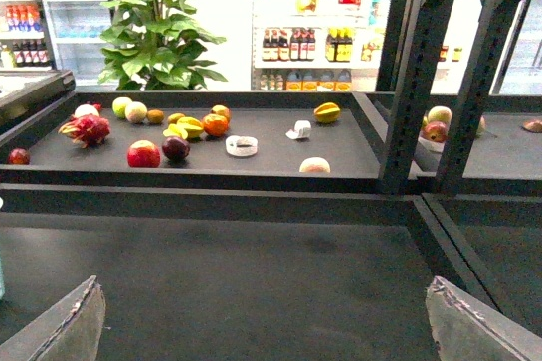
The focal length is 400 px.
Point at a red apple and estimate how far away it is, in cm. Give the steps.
Position in the image: (142, 155)
Endpoints: (127, 154), (159, 154)
Apparent size = 159 - 127 = 32 px
True size ~ 8.8 cm
Depth = focal length * true size / apparent size = 400 * 8.8 / 32 = 110.0 cm
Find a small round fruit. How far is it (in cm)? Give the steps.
Position in the image: (176, 148)
Endpoints: (162, 148), (189, 148)
Apparent size = 189 - 162 = 27 px
True size ~ 8.0 cm
Depth = focal length * true size / apparent size = 400 * 8.0 / 27 = 118.5 cm
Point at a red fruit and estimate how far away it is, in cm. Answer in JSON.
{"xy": [19, 157], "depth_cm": 114.8}
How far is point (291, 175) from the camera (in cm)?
95.4
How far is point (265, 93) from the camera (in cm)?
157.1
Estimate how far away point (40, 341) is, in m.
0.072
